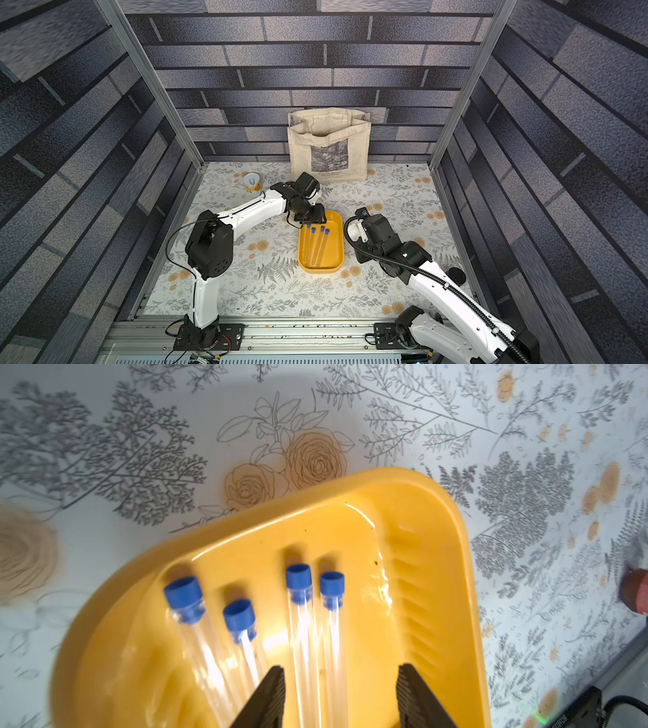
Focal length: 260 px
Input: What distance separates the test tubes seen at (299, 619) from the camera?
Output: 16.6 centimeters.
Input: What distance separates the tray seen at (417, 587) from the camera?
Output: 17.0 centimeters.
Input: How far apart sideways are the gripper tips and the tray seen at (417, 587), and in what direction?
Output: 5.1 centimeters right.
Input: How far do I shift left or right to line up with the test tubes seen at (299, 619)?
Output: 2.5 centimeters left.
